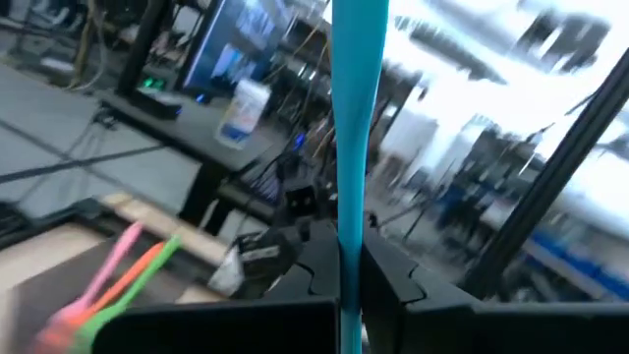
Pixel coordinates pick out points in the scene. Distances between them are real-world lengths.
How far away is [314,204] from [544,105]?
4628 millimetres

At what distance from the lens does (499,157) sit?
4.224 m

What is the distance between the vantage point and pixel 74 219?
581 mm

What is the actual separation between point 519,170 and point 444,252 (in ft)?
4.924

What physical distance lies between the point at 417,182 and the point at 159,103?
4.037m

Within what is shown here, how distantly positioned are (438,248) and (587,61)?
2791 millimetres

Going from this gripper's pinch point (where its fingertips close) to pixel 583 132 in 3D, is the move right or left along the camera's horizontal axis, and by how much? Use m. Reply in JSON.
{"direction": "right", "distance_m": 0.429}

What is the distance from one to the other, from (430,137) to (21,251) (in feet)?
14.396

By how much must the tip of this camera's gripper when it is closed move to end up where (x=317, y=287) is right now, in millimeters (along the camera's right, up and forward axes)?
(-10, -3, -45)

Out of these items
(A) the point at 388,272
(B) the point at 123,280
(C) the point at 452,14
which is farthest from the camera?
(C) the point at 452,14

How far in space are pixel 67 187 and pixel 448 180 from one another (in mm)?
4183

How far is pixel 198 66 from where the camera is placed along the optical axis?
0.829 meters

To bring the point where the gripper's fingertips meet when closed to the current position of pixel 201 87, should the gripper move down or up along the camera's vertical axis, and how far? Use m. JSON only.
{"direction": "up", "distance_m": 0.285}

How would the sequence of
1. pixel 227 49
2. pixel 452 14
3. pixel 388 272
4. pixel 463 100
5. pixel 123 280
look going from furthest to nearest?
pixel 463 100 → pixel 452 14 → pixel 227 49 → pixel 123 280 → pixel 388 272

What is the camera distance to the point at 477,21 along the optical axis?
12.064 ft

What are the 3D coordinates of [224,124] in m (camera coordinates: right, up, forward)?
(-0.300, 0.182, 1.032)

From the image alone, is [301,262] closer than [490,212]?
Yes

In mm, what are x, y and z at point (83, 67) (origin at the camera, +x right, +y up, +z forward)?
(-2758, 1333, 3712)

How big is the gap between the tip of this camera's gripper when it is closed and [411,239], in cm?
481.8

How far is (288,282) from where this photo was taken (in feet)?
0.220

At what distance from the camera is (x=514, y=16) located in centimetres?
350.8

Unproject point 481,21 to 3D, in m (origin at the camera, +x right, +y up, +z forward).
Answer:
(1.907, 1.849, 3.661)

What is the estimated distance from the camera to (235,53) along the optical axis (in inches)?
40.04

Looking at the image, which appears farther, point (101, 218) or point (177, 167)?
point (177, 167)

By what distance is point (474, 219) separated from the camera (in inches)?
175.41

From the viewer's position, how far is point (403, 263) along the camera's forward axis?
0.075 metres

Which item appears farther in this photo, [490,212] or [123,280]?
[490,212]
